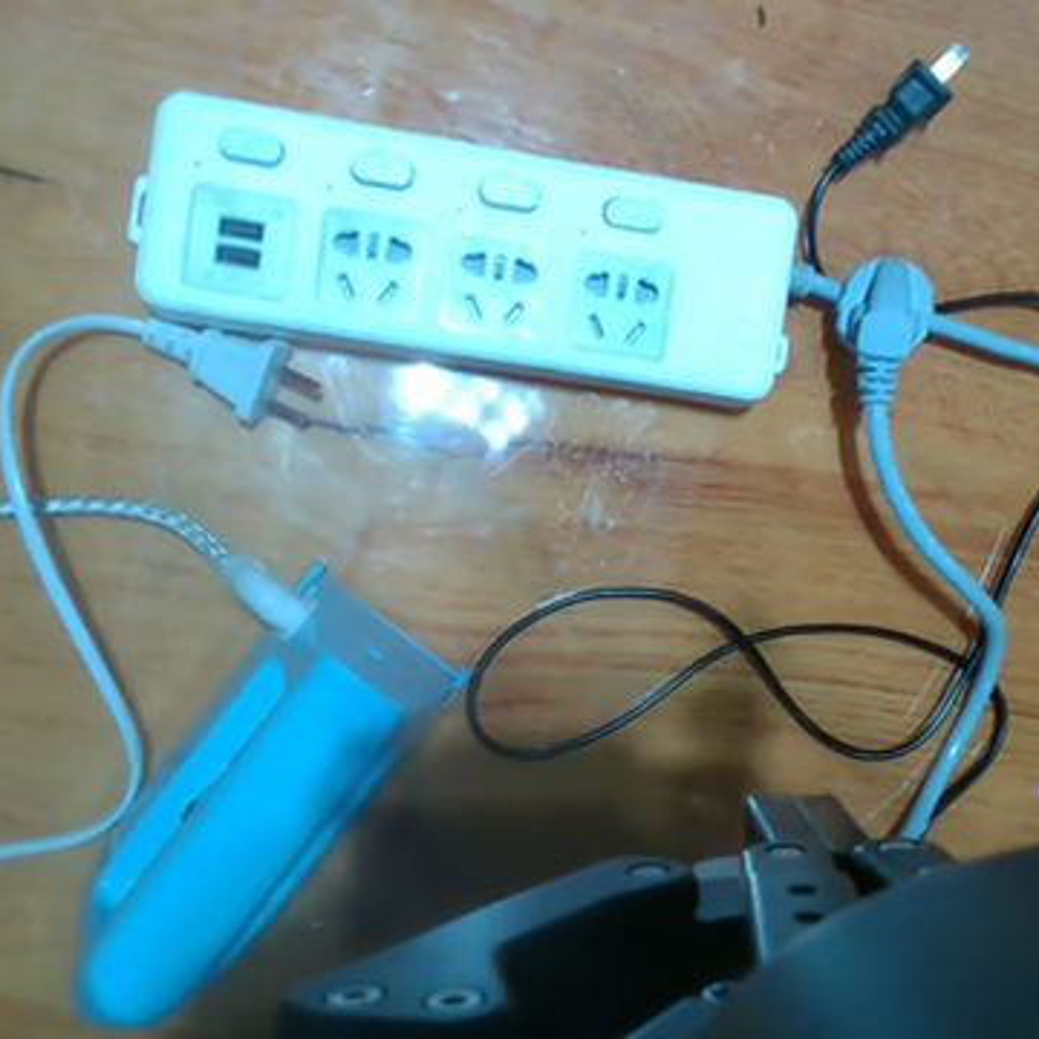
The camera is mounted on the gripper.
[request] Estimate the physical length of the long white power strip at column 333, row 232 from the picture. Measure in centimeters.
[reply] Estimated 21.8 centimeters.
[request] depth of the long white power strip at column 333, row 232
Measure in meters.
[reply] Looks like 0.429 meters.
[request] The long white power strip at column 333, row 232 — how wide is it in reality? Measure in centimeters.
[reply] Around 7.1 centimeters across.
